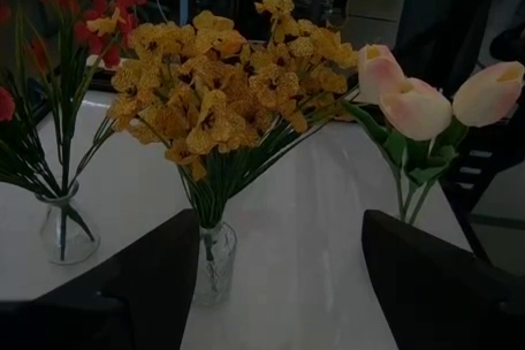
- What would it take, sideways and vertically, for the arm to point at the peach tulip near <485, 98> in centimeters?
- Right: 13.2 centimeters; up: 1.6 centimeters
